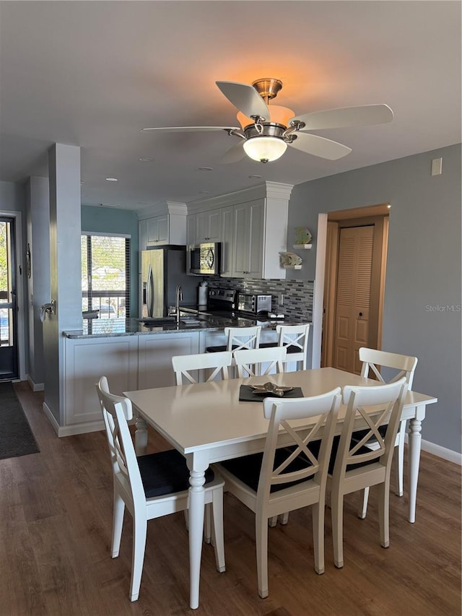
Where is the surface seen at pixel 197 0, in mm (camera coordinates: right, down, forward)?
(-127, -1159, 1574)

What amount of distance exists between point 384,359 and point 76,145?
295cm

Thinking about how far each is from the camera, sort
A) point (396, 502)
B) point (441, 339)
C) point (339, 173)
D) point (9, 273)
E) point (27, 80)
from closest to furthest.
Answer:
point (27, 80)
point (396, 502)
point (441, 339)
point (339, 173)
point (9, 273)

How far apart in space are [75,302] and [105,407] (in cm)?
197

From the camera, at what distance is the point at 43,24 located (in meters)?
1.77

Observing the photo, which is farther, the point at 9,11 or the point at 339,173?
the point at 339,173

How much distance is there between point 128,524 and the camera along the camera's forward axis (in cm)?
242

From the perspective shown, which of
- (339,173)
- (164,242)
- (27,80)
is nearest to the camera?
(27,80)

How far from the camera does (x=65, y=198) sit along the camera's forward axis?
354 centimetres

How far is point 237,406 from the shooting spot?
7.30ft

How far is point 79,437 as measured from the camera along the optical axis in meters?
3.60

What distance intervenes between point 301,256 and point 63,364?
9.22 feet

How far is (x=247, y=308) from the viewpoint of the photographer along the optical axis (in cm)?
546

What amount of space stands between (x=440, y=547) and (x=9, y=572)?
2.22 meters

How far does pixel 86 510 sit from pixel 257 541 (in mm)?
1231

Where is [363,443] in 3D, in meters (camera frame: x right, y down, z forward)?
(0.65, 0.66, 2.05)

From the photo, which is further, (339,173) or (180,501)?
(339,173)

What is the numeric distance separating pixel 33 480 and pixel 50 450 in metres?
0.48

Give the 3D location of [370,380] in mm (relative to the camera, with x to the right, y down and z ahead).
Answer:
(946, 494, 2830)

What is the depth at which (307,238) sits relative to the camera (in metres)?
4.65

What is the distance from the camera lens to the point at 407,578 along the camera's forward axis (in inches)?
79.9

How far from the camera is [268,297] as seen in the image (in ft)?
17.4

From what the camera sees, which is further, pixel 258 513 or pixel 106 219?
pixel 106 219
